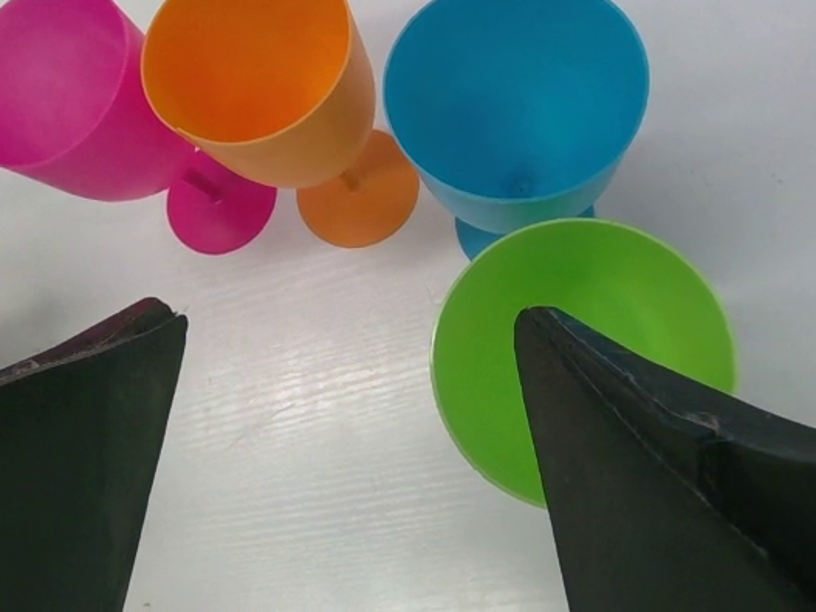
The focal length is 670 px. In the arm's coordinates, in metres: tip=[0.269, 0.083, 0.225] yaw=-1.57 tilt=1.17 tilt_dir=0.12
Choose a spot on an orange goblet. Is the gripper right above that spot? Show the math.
Orange goblet: at (259, 84)
Going straight down, the gripper lands at: (461, 386)
Gap right in the picture ≈ -0.076 m
Gap up in the picture ≈ 0.129 m
Picture right, in the arm's axes = (cos(yaw), sin(yaw)) = (cos(-1.57), sin(-1.57)) = (0.001, -1.000)
Picture up, in the arm's axes = (-sin(yaw), cos(yaw)) = (1.000, 0.001)
Move = gap right × picture right + gap up × picture up = -0.076 × (0.001, -1.000) + 0.129 × (1.000, 0.001) = (0.129, 0.076) m
Goal = tip + move = (0.269, 0.083) + (0.129, 0.076) = (0.398, 0.159) m
Length of the move = √(0.129² + 0.076²) = 0.150 m
Lined up (within 0.02 m)? 0.150 ≥ 0.02, so no
